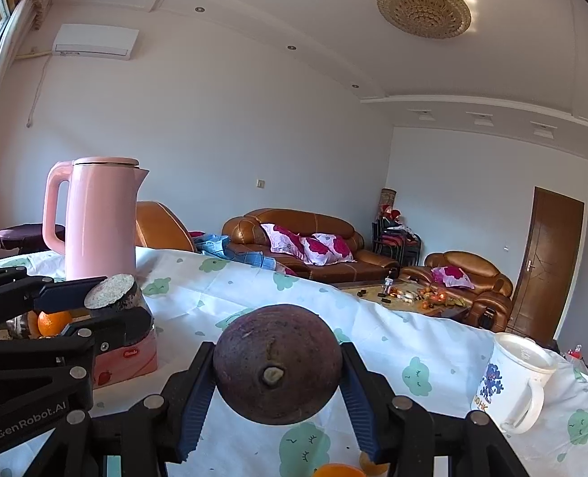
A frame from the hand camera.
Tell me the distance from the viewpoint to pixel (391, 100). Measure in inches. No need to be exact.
141 inches.
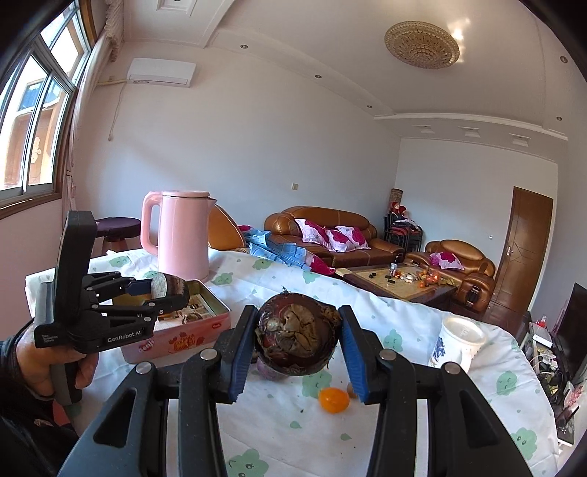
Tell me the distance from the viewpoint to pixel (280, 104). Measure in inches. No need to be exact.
102 inches.
